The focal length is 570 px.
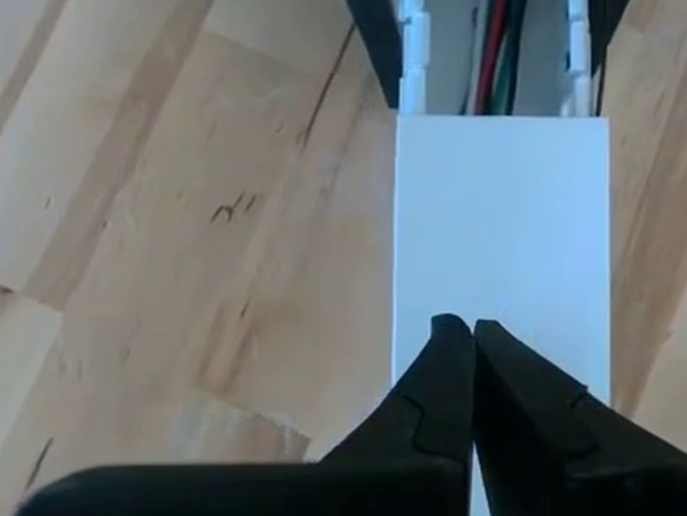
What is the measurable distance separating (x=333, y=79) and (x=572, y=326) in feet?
0.374

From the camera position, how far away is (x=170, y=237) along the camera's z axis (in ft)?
0.620

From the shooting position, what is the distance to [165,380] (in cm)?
18.7

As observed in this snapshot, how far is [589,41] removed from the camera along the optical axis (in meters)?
0.137

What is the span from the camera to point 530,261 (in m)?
0.115

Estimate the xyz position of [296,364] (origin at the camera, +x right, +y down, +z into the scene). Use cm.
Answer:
(-1.4, 3.3, 18.2)

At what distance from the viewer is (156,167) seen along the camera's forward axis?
0.191m

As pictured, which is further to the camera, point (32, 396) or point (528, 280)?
point (32, 396)

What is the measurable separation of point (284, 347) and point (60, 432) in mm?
74

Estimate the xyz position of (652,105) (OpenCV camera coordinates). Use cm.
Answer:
(10.0, -4.9, 17.3)

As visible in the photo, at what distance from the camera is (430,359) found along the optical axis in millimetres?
84

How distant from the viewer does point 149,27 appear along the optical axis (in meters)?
0.194

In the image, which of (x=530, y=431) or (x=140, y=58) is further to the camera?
(x=140, y=58)

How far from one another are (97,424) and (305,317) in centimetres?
7.2

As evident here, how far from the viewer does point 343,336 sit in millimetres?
181

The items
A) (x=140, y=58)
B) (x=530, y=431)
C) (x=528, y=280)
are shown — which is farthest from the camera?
(x=140, y=58)

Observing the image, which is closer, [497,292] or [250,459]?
[497,292]

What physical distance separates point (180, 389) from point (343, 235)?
6.9cm

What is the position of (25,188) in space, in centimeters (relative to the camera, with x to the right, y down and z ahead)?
(-10.0, -2.2, 19.5)

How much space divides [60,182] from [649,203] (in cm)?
18.8

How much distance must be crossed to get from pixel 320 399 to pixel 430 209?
0.086 m

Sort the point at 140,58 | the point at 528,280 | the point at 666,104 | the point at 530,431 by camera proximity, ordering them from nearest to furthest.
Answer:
1. the point at 530,431
2. the point at 528,280
3. the point at 666,104
4. the point at 140,58

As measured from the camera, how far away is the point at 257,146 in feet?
0.614
